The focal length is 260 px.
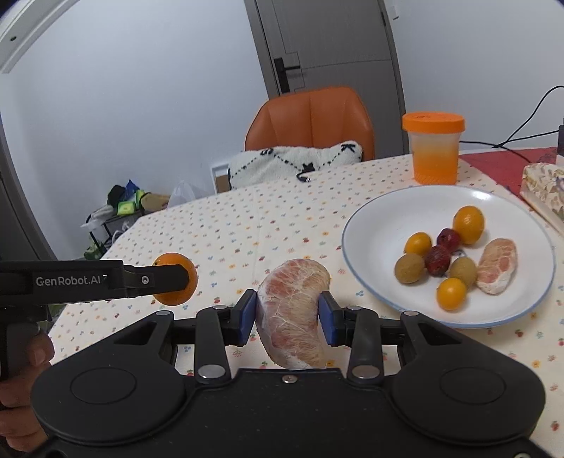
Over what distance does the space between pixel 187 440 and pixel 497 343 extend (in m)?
0.209

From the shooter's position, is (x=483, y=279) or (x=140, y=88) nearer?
(x=483, y=279)

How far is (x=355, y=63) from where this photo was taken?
141.1 cm

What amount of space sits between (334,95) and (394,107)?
977mm

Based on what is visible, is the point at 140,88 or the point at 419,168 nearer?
the point at 419,168

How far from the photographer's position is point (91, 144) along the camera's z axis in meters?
1.555

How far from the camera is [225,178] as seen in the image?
1700 mm

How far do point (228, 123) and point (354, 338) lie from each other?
1754 millimetres

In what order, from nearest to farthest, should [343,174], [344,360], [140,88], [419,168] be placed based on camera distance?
[344,360], [419,168], [343,174], [140,88]

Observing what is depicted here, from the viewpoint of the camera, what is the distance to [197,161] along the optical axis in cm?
171.6

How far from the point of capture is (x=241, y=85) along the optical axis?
1.481m

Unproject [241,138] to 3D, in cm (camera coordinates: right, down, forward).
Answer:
(-31.8, -62.8, 165.7)

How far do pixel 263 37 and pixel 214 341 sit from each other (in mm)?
1766

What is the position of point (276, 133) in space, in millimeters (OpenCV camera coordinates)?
(-50, -374, 948)

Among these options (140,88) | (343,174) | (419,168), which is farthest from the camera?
(140,88)

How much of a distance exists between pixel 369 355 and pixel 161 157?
195.4 cm

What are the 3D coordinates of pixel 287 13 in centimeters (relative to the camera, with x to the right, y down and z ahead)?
(-1.4, -137.7, 122.8)

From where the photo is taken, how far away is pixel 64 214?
1824 millimetres

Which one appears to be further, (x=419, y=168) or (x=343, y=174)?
(x=343, y=174)

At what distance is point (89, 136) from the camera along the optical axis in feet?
4.986

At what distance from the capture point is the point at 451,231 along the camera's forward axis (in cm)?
22.0

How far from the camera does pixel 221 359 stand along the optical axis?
2.43 inches

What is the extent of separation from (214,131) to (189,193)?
44.6 centimetres
